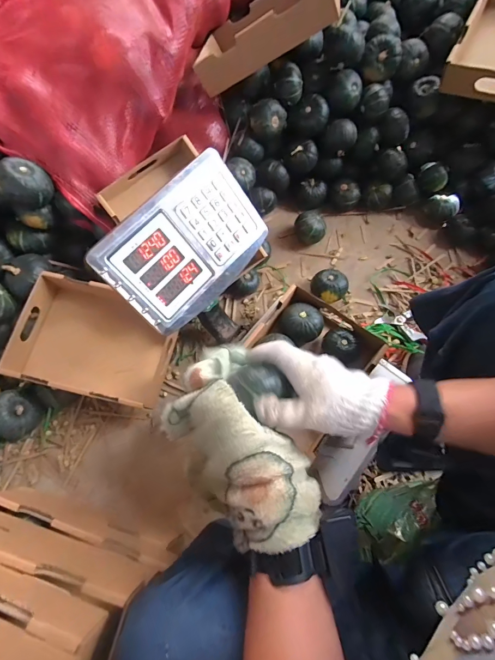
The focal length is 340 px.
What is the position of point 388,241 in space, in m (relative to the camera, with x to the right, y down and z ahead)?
(0.372, -0.235, 0.897)

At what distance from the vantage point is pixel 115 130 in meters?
0.707

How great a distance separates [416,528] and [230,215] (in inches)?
21.15

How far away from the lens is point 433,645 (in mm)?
249

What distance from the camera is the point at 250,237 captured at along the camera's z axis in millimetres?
541

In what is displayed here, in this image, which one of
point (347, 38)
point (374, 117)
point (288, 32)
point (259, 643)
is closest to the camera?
point (259, 643)

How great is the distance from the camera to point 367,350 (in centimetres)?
64.9

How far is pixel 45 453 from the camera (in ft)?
2.384

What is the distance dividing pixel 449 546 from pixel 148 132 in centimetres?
88.5

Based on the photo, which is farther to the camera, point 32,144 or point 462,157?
point 462,157

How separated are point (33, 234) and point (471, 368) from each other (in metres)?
0.872

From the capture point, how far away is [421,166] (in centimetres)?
84.3

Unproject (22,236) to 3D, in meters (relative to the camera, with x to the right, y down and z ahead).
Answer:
(-0.500, -0.209, 0.767)

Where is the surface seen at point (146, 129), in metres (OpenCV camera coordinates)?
(-0.220, -0.437, 0.746)

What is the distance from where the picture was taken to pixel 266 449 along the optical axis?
1.072ft

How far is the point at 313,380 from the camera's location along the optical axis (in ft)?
1.144

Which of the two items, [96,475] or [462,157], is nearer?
[96,475]

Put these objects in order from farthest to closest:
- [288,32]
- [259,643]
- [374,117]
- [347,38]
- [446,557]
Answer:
1. [374,117]
2. [347,38]
3. [288,32]
4. [446,557]
5. [259,643]

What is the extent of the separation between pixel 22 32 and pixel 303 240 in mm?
755

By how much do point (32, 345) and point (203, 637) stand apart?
60.7cm

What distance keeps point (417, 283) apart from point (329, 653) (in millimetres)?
775

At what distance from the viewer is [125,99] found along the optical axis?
2.303 feet
